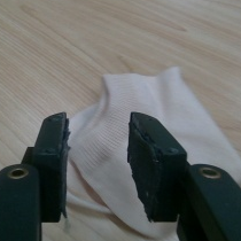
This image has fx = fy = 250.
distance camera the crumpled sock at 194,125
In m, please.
0.148 m.
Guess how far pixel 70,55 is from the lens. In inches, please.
7.7 in.
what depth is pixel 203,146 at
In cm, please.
14.2 cm.
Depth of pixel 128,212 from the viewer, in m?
0.128 m.
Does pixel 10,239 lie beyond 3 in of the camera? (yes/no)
No.
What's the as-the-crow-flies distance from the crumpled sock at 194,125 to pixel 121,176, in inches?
2.0 in.
